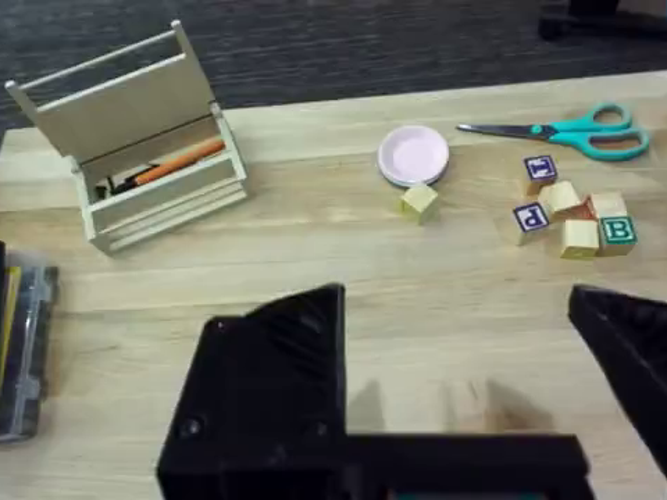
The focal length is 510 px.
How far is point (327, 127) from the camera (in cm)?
64.2
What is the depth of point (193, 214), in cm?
59.4
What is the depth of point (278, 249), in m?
0.572
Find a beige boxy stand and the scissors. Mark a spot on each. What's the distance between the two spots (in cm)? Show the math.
Beige boxy stand: at (141, 117), depth ≈ 58.5 cm
Scissors: at (585, 132), depth ≈ 58.0 cm
Difference across the image ≈ 51.2 cm
Depth difference = 58.5 − 58.0 = 0.5 cm
Distance = √(difference across the image² + depth difference²) = √(51.2² + 0.5²) = 51.2 cm
